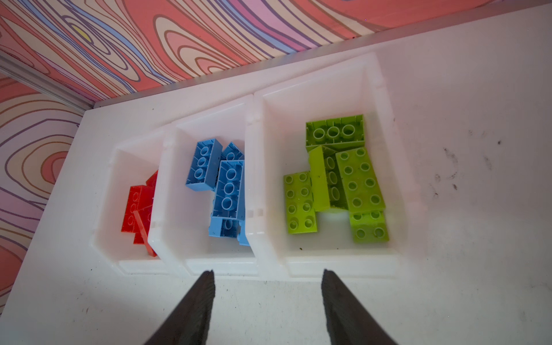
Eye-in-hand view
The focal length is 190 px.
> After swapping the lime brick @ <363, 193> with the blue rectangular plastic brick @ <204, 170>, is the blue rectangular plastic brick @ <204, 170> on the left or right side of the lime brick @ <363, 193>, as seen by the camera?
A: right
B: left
A: right
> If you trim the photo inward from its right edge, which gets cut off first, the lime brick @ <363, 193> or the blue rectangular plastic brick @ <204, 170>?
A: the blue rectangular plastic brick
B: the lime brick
B: the lime brick
